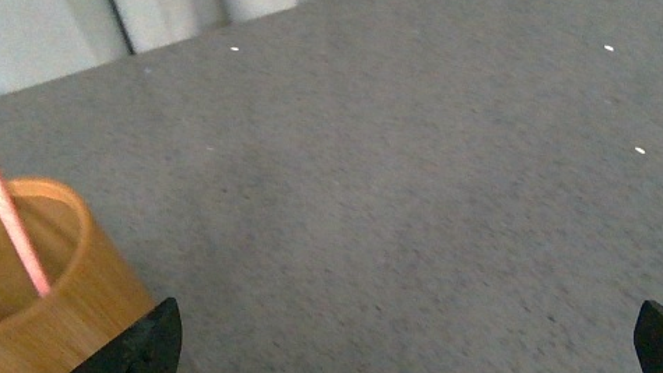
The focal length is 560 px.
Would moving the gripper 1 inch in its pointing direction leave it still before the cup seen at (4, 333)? yes
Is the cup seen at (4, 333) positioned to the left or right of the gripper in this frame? Pretty sure it's left.
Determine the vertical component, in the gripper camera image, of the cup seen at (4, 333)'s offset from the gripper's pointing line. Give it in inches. 3.1 inches down in the tool frame.
